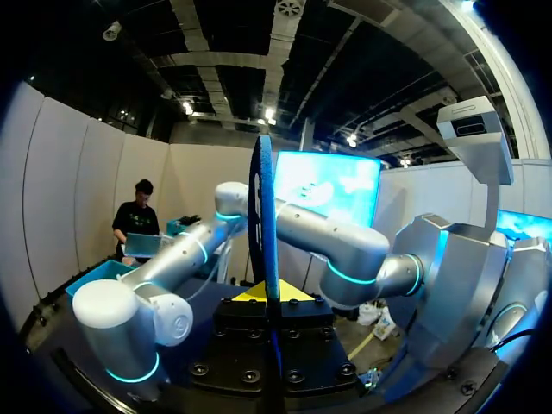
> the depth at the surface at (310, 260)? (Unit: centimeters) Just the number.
231.4
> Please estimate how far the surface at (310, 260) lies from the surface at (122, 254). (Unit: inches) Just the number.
87.9
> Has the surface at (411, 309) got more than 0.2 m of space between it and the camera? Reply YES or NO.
YES
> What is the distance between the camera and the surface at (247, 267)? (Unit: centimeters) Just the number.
233.7
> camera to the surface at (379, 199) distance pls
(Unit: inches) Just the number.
95.7
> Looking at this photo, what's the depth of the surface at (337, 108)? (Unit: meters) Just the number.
4.109
